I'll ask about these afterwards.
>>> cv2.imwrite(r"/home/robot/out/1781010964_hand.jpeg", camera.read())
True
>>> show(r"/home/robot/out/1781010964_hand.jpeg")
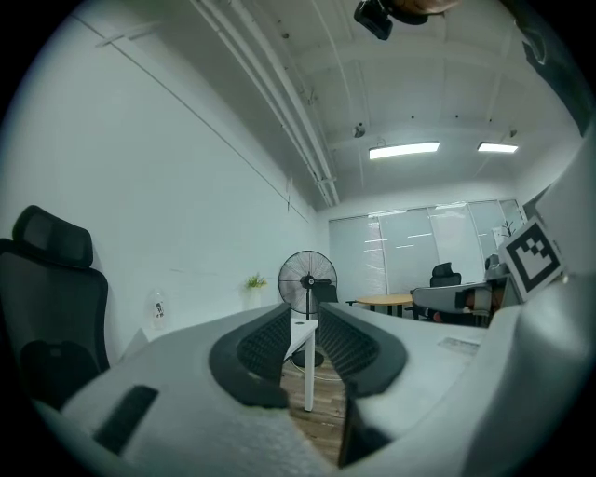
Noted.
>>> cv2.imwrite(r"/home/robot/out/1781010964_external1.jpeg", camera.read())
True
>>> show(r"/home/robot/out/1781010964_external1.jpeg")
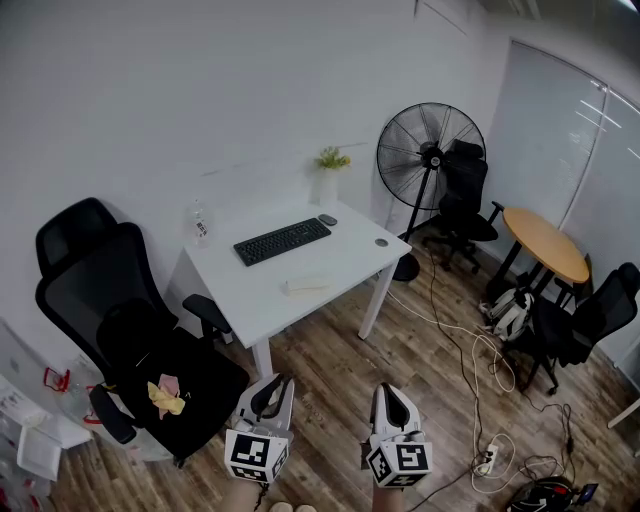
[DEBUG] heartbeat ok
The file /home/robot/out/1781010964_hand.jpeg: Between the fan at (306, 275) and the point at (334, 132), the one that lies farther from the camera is the point at (334, 132).
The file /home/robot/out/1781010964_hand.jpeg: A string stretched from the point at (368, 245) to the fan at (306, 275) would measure 1.61 m.
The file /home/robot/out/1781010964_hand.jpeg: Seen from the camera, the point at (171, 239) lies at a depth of 0.63 m.
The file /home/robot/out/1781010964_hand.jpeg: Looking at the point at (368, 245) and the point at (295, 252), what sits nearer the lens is the point at (295, 252).
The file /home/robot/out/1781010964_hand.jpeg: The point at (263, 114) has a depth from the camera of 1.59 m.
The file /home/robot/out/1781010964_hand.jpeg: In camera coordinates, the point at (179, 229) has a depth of 0.67 m.
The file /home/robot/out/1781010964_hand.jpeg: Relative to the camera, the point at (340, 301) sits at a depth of 2.56 m.
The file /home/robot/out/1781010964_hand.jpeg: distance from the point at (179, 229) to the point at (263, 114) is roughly 1.94 m
